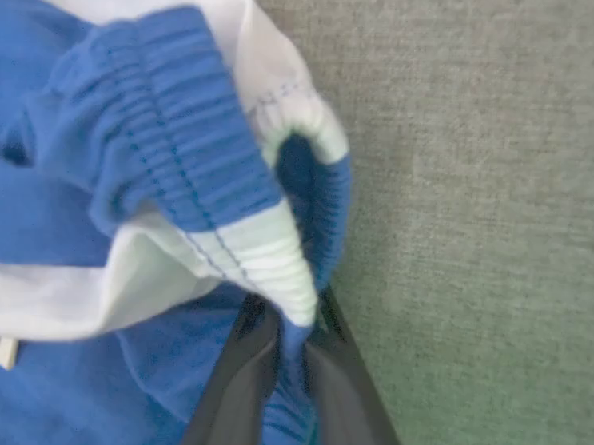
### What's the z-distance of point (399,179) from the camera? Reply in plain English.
90 millimeters, roughly.

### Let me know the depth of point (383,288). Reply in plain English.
Approximately 93 millimeters.

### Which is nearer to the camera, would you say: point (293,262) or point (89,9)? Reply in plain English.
The nearer one is point (293,262).

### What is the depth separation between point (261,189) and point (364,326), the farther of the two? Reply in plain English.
Close to 32 millimeters.

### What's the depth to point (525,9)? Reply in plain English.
Estimated at 81 millimeters.

